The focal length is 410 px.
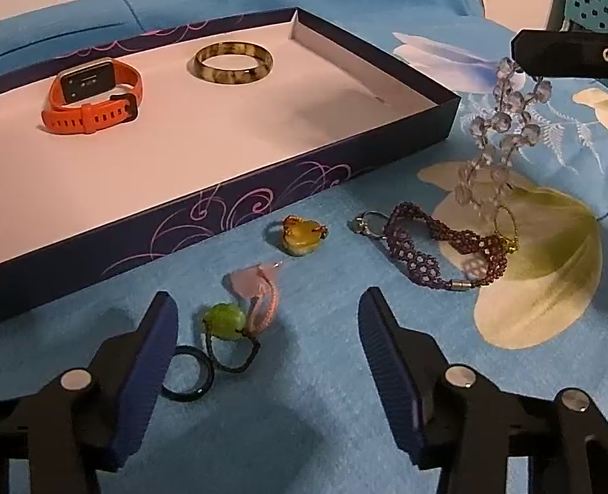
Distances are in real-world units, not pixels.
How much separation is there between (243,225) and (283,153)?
6.1cm

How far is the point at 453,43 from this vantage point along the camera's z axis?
0.396 m

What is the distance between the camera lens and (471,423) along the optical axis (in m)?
0.068

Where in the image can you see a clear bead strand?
(497, 136)

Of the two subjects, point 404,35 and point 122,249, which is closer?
point 122,249

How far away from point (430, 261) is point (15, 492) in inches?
7.57

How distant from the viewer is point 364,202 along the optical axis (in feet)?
0.698

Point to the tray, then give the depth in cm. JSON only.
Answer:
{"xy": [196, 203], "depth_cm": 16.2}

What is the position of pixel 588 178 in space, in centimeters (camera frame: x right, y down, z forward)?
(21.7, -4.3, 25.4)

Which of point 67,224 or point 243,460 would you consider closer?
point 243,460

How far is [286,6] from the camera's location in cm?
39.1

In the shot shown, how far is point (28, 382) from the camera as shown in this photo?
4.90 inches

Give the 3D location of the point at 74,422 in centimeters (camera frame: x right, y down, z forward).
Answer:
(-4.2, 3.5, 6.4)

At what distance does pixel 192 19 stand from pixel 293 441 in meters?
0.373

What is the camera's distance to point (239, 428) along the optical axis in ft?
0.433

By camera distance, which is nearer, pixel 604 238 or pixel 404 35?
pixel 604 238

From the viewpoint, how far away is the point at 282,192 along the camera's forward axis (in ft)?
0.631

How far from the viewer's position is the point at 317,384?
0.147m

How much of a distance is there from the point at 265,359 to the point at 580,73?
0.167 metres
